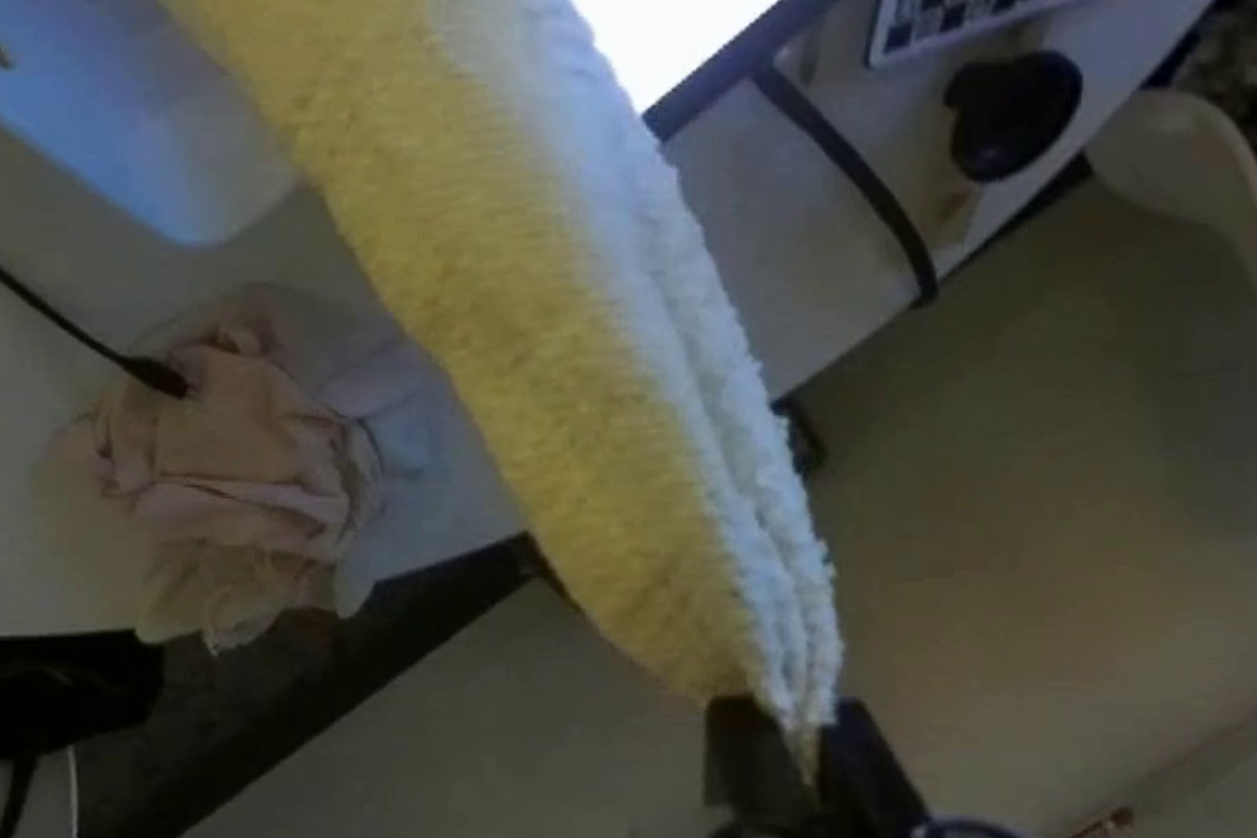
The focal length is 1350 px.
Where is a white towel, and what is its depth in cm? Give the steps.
Location: (541, 336)
Edge pixels: (437, 361), (680, 189)
Apparent size = √((680 - 437)² + (361 - 189)²) = 298 px
Real size ≈ 3.3 cm
Depth = focal length · real size / apparent size = 1350 · 3.3 / 298 = 14.9 cm
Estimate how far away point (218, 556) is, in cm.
94.2
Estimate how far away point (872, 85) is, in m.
0.855
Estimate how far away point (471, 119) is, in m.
0.148
